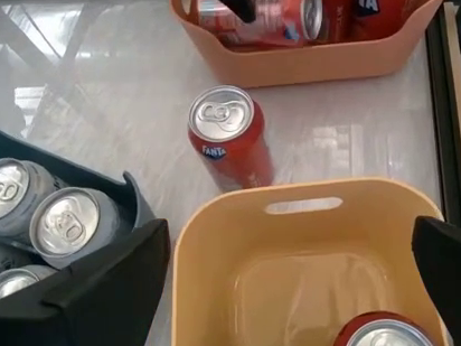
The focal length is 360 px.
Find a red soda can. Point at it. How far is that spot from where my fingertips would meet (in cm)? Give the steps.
Where the fingertips would meet: at (293, 238), depth ≈ 10.9 cm
Red soda can: at (287, 25), depth ≈ 36.1 cm
Forward = object depth − fingertip depth = 36.1 − 10.9 = 25.2 cm
Right of the fingertips ≈ 1.9 cm
Down from the fingertips ≈ -16.9 cm
Total distance = √(forward² + right² + down²) = √(25.2² + 1.9² + (-16.9)²) = 30.4 cm
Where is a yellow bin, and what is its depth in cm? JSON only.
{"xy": [284, 271], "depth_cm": 35.9}
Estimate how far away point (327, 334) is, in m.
0.331
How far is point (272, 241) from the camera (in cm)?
34.0
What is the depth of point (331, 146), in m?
0.415
